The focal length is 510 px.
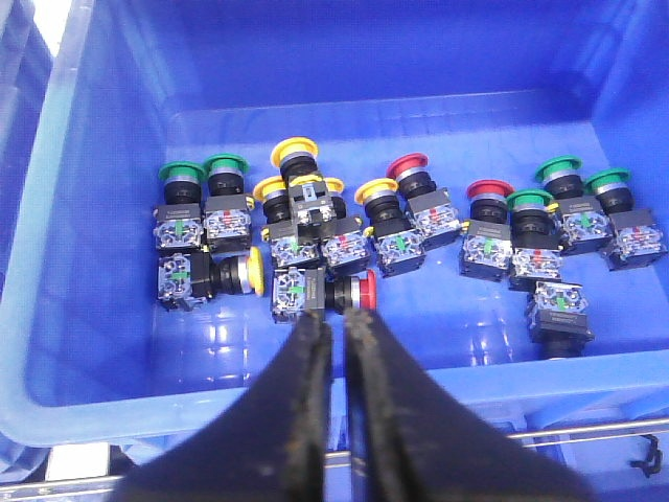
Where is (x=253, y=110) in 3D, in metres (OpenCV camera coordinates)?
(-0.078, -0.112, 0.492)

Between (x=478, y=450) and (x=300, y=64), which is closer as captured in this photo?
(x=478, y=450)

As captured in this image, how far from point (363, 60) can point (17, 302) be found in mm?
334

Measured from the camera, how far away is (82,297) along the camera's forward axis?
0.911 ft

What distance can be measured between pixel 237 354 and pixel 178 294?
61 millimetres

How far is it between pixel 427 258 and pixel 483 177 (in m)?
0.099

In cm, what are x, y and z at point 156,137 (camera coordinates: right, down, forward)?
(-15.3, -7.7, 43.9)

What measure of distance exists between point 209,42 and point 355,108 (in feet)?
0.484

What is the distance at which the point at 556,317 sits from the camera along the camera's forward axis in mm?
363

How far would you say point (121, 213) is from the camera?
34.4 cm

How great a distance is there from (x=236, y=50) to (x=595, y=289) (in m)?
0.349

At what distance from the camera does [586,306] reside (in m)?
0.398

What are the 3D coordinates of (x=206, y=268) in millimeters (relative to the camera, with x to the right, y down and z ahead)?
(-95, 30, 380)

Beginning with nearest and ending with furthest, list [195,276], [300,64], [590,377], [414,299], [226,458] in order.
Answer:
[226,458], [590,377], [195,276], [414,299], [300,64]

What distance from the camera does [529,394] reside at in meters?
0.215

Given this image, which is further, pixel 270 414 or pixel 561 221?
pixel 561 221

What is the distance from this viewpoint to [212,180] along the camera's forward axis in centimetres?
41.9

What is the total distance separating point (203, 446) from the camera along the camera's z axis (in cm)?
6.6

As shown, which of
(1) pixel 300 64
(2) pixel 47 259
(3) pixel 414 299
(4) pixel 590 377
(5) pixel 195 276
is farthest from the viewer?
(1) pixel 300 64

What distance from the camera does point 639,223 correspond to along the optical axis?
0.401 metres

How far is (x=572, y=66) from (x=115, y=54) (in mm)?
395

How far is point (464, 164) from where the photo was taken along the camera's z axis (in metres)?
0.465

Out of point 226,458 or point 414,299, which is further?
point 414,299
